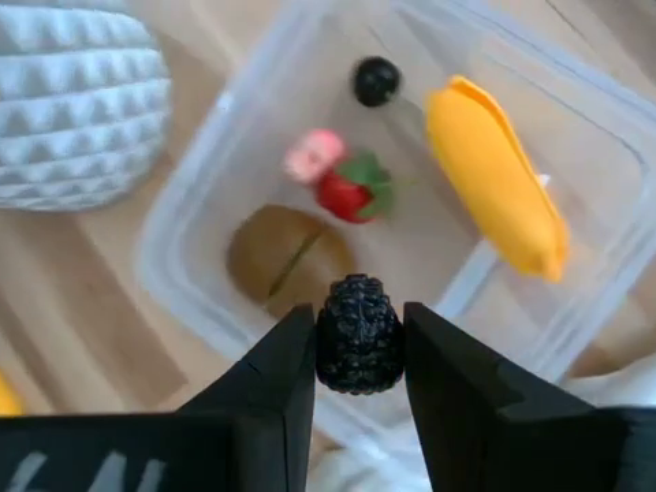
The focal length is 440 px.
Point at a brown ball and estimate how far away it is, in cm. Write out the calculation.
Pixel: (284, 260)
Opposite edges: (247, 297), (324, 222)
Size in pixels = sqrt((324 - 247)^2 + (297 - 222)^2) = 107 px
Actual size: about 5.1 cm
Distance from the camera = focal length * actual size / size in pixels = 440 * 5.1 / 107 = 21.0 cm
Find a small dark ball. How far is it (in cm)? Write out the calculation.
Pixel: (375, 79)
Opposite edges: (359, 102), (390, 62)
Size in pixels = sqrt((390 - 359)^2 + (102 - 62)^2) = 51 px
Actual size: about 2.4 cm
Distance from the camera = focal length * actual size / size in pixels = 440 * 2.4 / 51 = 20.7 cm
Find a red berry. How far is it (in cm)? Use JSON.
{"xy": [346, 194], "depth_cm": 20.9}
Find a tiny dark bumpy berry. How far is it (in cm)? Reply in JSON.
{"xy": [357, 332], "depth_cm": 9.6}
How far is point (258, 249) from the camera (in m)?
0.20
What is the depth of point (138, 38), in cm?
21.9
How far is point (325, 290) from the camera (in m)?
0.20
